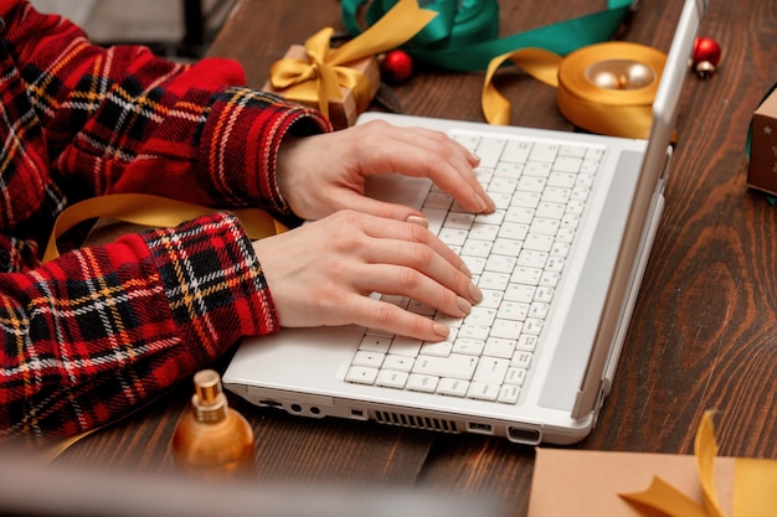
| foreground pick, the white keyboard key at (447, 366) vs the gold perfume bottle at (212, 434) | gold perfume bottle |
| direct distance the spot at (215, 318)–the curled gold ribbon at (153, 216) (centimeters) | 18.6 |
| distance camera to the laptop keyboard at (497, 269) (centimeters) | 110.6 |
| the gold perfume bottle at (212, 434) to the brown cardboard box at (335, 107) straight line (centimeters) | 44.3 |
